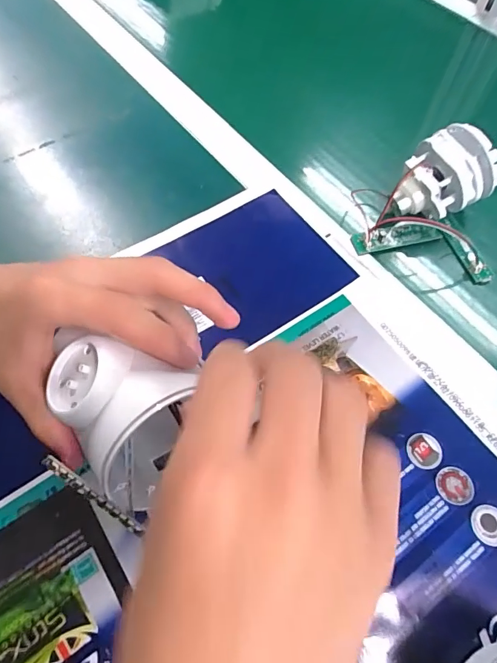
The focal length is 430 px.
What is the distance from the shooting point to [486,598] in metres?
0.249

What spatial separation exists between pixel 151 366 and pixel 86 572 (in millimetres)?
144

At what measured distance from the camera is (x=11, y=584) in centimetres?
25.2

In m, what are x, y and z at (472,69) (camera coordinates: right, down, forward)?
(0.323, -0.378, 0.612)

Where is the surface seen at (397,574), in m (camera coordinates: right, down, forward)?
(0.087, 0.142, 0.252)

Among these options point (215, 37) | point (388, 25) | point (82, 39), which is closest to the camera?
point (82, 39)

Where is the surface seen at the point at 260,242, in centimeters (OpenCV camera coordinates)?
(1.1, -7.9, 37.7)

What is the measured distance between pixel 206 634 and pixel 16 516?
0.714 feet

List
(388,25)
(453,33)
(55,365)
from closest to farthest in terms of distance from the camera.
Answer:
(55,365) < (453,33) < (388,25)

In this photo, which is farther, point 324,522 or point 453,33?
point 453,33

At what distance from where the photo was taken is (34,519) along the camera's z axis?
0.883ft

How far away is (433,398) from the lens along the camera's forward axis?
1.005 feet

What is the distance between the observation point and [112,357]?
20.2 cm

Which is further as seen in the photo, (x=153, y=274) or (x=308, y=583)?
(x=153, y=274)

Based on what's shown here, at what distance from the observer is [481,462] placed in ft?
0.931

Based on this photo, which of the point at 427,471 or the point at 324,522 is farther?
the point at 427,471

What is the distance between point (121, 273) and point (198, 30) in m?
0.990

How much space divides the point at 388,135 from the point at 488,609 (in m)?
0.879

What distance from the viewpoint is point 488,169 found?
345mm

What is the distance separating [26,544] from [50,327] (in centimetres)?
15.0

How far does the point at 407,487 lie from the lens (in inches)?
10.99

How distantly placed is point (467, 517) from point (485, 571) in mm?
29

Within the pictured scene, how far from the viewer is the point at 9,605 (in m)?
0.246
